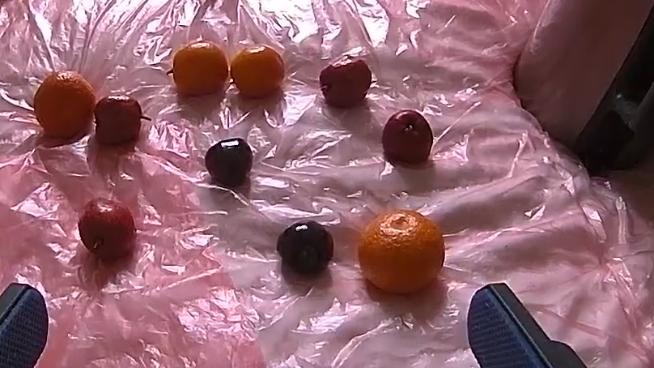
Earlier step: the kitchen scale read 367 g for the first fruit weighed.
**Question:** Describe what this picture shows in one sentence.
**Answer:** Several round orange, red and dark fruits are spread out on a shiny, crinkled pinkish plastic sheet, with two blue gripper fingers at the lower edges.

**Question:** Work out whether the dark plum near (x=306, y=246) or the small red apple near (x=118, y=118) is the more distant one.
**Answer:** small red apple

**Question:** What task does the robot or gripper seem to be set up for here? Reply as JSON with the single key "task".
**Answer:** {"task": "picking up pieces of fruit"}

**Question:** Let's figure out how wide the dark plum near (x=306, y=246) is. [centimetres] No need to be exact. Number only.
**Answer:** 3

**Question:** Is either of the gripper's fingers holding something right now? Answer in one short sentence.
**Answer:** No, the gripper's fingers are empty.

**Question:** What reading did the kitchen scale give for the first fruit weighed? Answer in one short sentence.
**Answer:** The scale read 367 g.

